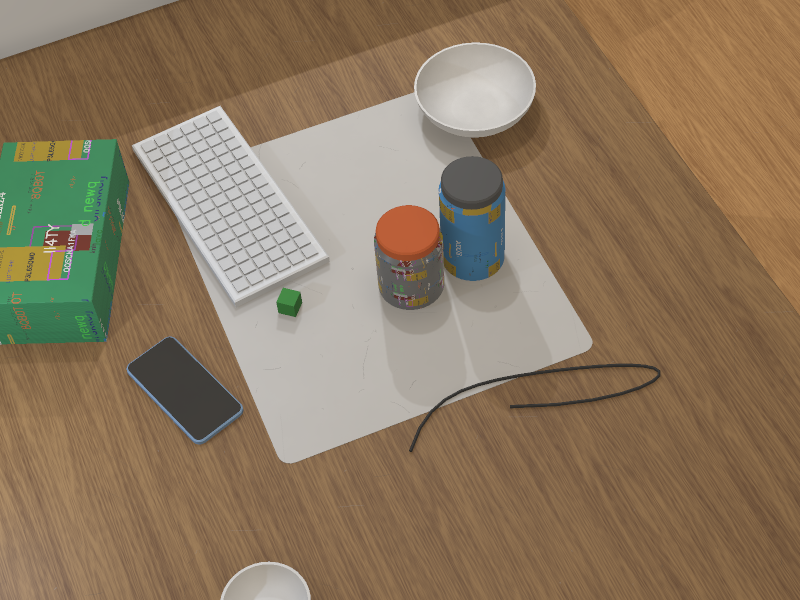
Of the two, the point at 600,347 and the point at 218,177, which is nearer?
the point at 600,347

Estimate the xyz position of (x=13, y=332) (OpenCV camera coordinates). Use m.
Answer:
(-0.459, 0.039, 1.773)

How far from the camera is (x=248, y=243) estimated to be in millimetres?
1844

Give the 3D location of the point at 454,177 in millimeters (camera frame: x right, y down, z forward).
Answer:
(63, -141, 1714)

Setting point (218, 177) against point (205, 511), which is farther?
point (218, 177)

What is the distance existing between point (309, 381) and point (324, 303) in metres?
0.112

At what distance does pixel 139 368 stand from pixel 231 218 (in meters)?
0.235

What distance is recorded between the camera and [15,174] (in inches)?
72.48

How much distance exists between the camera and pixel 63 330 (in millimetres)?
1769

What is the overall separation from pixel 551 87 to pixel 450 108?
0.461 ft

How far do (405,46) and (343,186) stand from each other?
262 millimetres

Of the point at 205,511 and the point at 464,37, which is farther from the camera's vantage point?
the point at 464,37

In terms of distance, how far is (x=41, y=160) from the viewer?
185.2 centimetres

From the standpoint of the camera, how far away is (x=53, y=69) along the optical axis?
206.3 cm

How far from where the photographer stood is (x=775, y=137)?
2.880 metres

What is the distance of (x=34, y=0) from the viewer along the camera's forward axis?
2029mm

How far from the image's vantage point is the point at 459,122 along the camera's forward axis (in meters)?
1.962
